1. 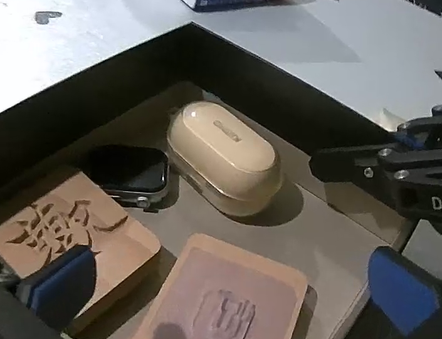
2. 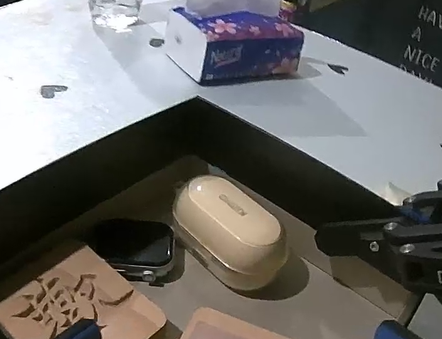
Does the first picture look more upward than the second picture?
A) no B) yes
A)
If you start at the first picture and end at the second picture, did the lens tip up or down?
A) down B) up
B)
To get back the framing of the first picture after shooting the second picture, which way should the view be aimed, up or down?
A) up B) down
B)
